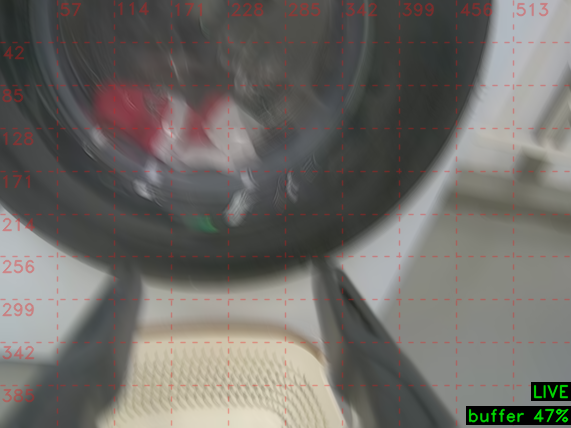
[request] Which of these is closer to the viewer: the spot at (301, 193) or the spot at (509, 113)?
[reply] the spot at (301, 193)
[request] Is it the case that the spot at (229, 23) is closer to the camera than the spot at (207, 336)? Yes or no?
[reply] yes
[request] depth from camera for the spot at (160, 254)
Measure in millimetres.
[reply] 415 millimetres
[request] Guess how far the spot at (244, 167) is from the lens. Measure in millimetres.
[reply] 473 millimetres
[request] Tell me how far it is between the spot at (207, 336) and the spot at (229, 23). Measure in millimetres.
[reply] 355 millimetres
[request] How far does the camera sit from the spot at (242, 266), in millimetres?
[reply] 434 millimetres
